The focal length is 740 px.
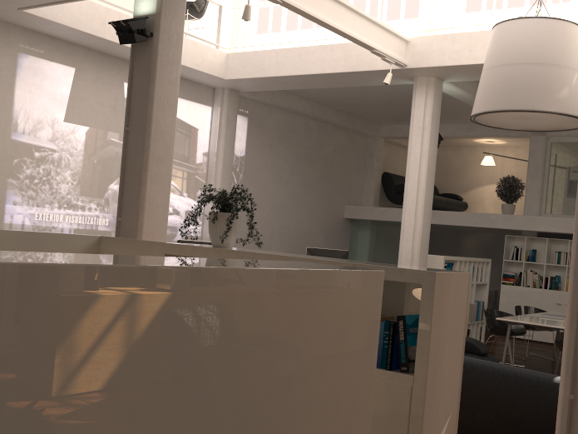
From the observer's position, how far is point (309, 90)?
16.8 m

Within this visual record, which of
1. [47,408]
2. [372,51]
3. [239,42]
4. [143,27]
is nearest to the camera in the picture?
[47,408]

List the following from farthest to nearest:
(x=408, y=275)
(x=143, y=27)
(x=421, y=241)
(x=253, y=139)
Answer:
(x=253, y=139) > (x=421, y=241) > (x=143, y=27) > (x=408, y=275)

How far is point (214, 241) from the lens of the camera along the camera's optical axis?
5.72 metres

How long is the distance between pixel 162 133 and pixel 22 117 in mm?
5431

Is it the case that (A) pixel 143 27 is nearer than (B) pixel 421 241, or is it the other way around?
(A) pixel 143 27

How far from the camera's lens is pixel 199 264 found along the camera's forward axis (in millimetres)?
2887

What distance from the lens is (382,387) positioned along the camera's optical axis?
4514 millimetres

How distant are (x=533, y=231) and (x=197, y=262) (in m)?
15.4

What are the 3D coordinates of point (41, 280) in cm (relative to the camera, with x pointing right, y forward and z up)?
(-73, 221, -19)

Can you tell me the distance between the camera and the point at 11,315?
7.01 feet

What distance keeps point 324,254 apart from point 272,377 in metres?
12.0

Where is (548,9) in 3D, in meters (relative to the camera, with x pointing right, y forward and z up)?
(4.26, 12.04, 3.40)

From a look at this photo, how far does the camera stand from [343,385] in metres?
3.59

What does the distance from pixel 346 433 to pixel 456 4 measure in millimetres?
10902

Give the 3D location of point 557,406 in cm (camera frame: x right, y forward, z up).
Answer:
(207, 554, -145)

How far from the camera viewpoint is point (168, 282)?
8.59 ft

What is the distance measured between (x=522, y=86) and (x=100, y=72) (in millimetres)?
8074

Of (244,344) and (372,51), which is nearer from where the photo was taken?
(244,344)

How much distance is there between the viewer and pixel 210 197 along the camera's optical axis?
5888mm

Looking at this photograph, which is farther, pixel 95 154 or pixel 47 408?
pixel 95 154

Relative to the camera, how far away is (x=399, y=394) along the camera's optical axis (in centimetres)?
444

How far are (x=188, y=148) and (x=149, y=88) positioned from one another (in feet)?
25.1
